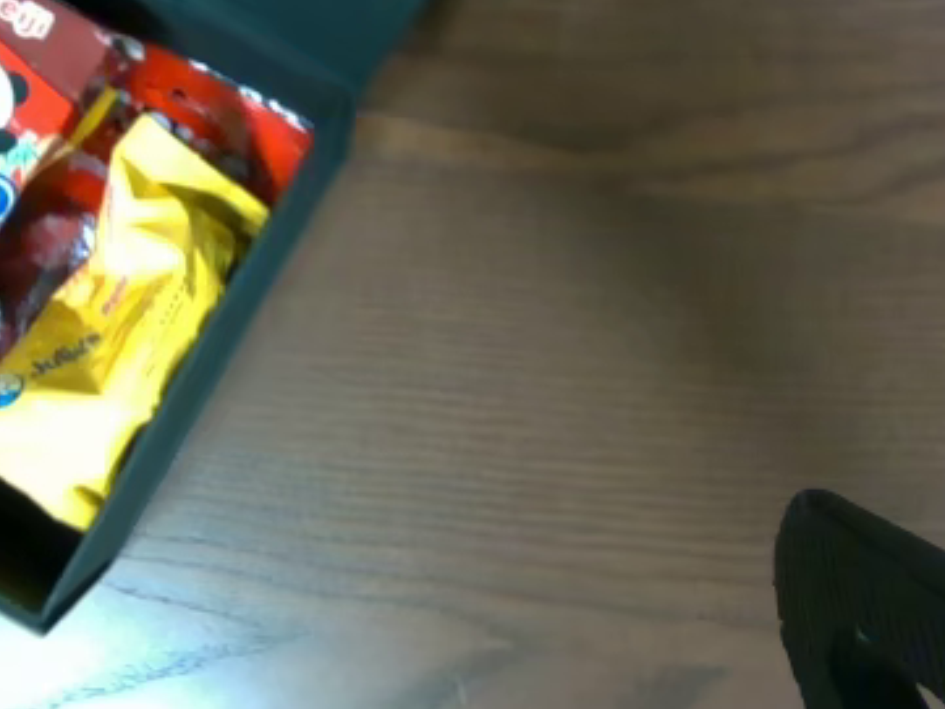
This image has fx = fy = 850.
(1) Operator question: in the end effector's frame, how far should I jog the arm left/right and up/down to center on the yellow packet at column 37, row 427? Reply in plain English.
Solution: The gripper should go 9.0 cm to the left and 7.6 cm down.
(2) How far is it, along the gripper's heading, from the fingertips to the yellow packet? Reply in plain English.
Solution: The yellow packet: 12.7 cm.
